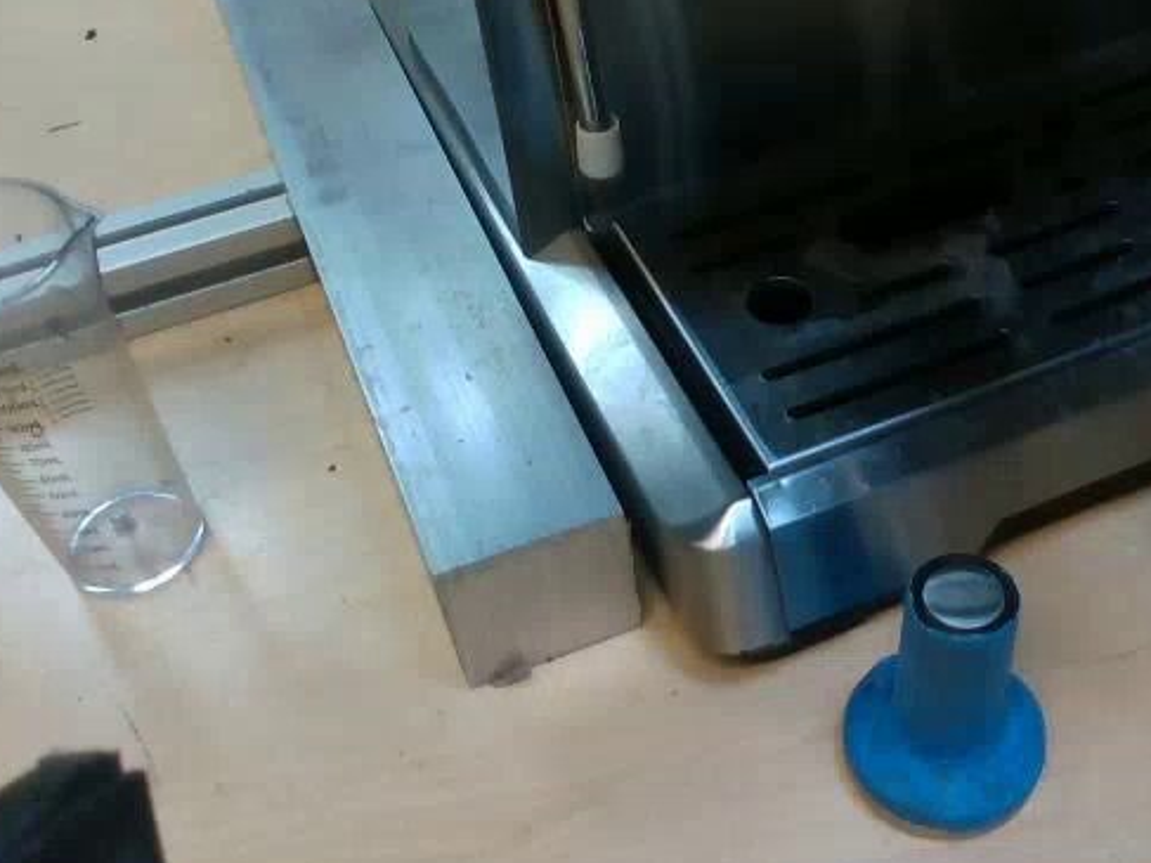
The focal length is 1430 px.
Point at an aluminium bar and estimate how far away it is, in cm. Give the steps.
Pixel: (436, 362)
Edges: (329, 304), (489, 245)
Size in pixels = √((489 − 329)² + (304 − 245)²) = 171 px
Actual size ≈ 5.0 cm
Depth = focal length × actual size / size in pixels = 1430 × 5.0 / 171 = 41.8 cm
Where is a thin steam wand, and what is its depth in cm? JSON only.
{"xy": [589, 79], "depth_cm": 38.6}
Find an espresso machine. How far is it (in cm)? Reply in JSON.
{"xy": [920, 197], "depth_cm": 42.6}
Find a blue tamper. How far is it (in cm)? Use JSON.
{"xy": [948, 698], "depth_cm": 33.0}
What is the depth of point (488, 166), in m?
0.45
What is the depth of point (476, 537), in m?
0.36
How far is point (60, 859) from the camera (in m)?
0.10
